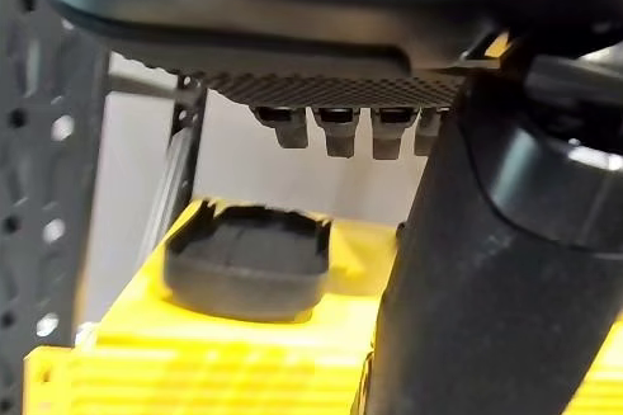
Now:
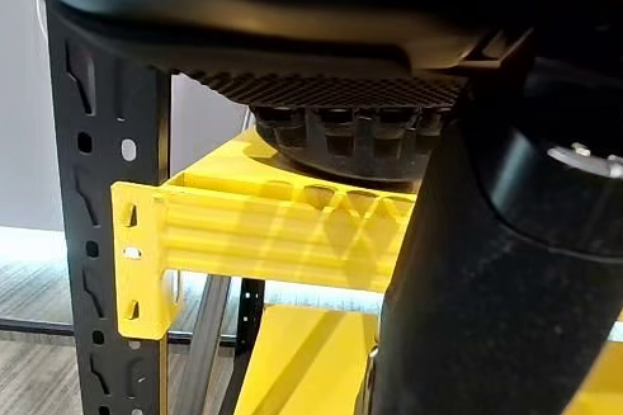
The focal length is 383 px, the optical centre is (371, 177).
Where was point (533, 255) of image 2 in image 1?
on the gripper
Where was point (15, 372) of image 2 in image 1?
out of view
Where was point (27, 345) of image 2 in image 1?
out of view
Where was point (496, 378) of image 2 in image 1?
on the gripper
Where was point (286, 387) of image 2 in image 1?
out of view
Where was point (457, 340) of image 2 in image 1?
on the gripper
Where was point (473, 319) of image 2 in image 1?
on the gripper
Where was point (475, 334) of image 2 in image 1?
on the gripper
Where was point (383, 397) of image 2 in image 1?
on the gripper
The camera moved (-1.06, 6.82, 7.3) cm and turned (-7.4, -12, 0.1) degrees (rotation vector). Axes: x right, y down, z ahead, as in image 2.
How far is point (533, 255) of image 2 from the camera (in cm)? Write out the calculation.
In image 1: it moves with the camera, so can't triangulate
Depth by eye ≈ 5.9 cm
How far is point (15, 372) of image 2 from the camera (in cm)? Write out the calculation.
In image 1: out of view, so can't triangulate
Depth by eye ≈ 72.4 cm
